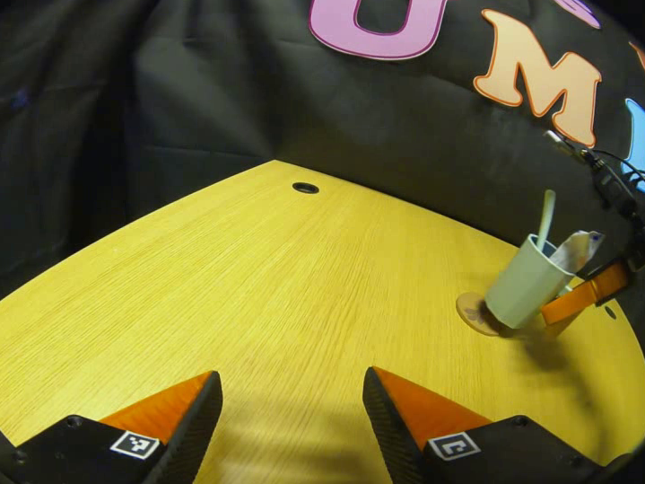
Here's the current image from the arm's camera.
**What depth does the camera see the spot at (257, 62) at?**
21.1 in

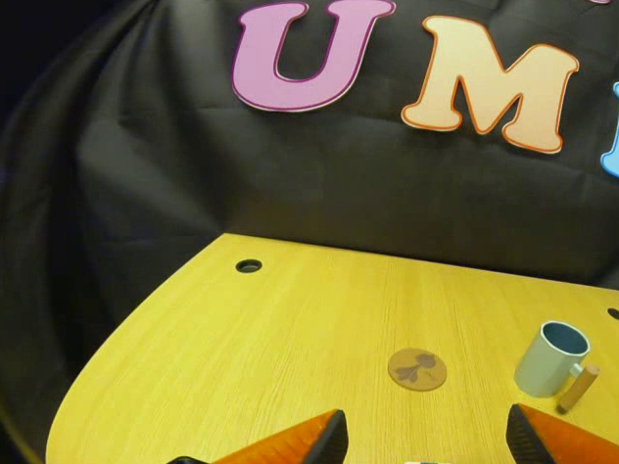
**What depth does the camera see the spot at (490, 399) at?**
11.4 in

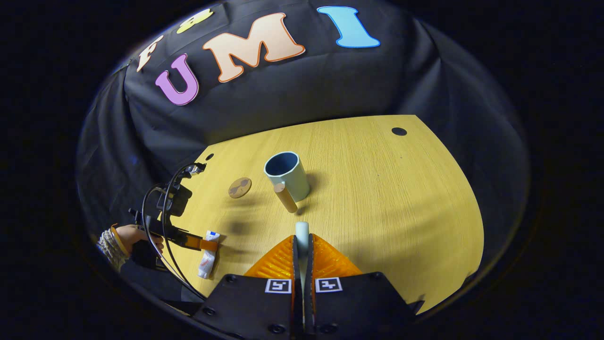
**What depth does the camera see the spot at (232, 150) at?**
25.1 in

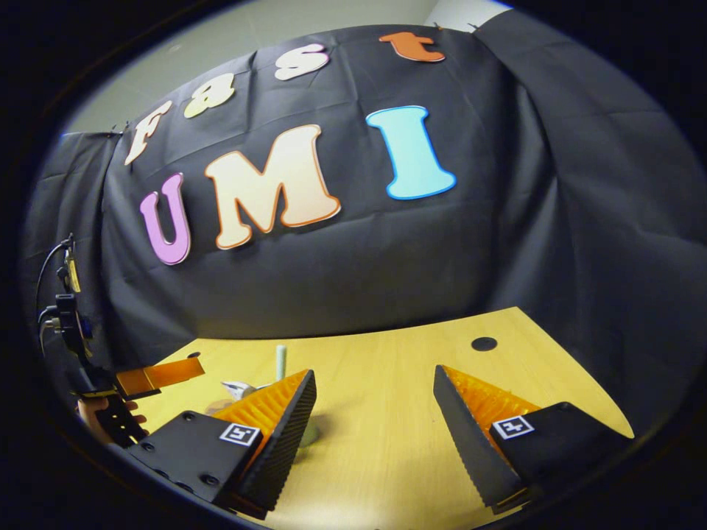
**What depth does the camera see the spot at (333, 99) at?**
20.4 in

